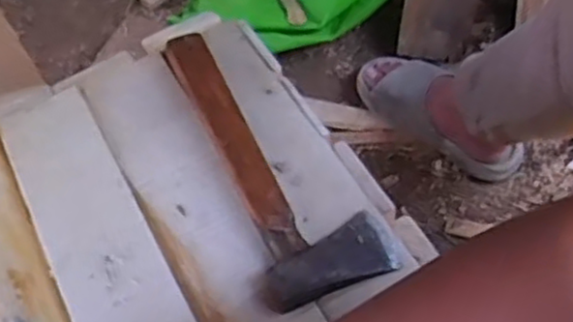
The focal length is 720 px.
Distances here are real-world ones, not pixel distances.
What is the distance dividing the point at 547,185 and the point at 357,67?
14.51 inches

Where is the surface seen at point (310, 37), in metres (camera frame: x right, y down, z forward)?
(0.040, -0.207, 1.197)

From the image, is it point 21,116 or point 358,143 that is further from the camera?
point 358,143

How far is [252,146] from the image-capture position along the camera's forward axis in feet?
2.163

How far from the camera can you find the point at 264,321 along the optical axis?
575 mm

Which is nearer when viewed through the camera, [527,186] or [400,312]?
[400,312]

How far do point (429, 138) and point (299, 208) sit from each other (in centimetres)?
52.3

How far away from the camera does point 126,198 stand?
661mm

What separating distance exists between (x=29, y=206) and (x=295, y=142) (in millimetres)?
253

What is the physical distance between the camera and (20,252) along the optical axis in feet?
2.129

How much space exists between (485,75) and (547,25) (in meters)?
0.120

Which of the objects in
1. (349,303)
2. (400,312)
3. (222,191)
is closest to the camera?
(400,312)

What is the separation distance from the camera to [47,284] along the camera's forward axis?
621 millimetres

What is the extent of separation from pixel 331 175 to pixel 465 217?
0.448 meters

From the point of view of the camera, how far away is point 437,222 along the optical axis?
41.01 inches

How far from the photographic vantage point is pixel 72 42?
1.343m

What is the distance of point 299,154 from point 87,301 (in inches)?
8.96

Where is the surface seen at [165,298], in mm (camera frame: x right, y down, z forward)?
(-101, 115, 605)

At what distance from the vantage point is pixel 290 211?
61.9 centimetres

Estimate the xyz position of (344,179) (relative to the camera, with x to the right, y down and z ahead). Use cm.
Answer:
(5.2, 1.7, 64.6)

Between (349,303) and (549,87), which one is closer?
(349,303)

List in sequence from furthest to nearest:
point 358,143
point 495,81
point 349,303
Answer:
point 358,143, point 495,81, point 349,303

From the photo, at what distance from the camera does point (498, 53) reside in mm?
878
